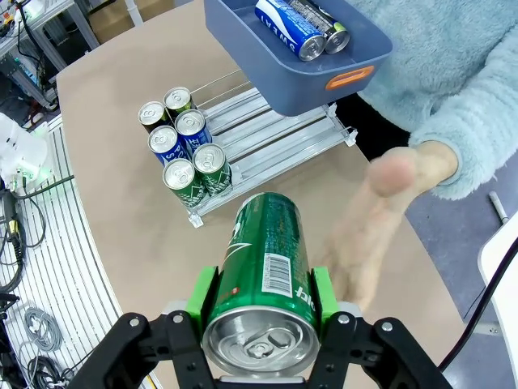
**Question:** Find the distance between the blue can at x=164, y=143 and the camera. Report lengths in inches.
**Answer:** approximately 18 in

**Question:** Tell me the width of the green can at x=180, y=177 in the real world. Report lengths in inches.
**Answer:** approximately 2 in

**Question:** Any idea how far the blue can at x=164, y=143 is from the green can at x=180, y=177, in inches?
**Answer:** approximately 3 in

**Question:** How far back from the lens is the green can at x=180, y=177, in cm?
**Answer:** approximately 44 cm

